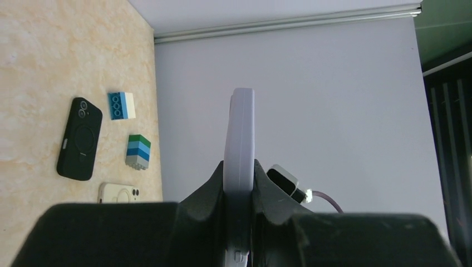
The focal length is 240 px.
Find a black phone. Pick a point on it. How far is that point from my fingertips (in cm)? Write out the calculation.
Where the fingertips would meet: at (239, 164), depth ~ 14.9 cm
Black phone: at (75, 161), depth ~ 42.7 cm
Ahead = object depth - fingertip depth = 42.7 - 14.9 = 27.8 cm
Right of the fingertips ~ -29.4 cm
Down from the fingertips ~ 3.0 cm
Straight-line distance = sqrt(ahead**2 + right**2 + down**2) = sqrt(27.8**2 + (-29.4)**2 + 3.0**2) = 40.6 cm
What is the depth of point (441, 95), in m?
2.20
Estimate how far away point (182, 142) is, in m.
0.88
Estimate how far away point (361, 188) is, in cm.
81.6
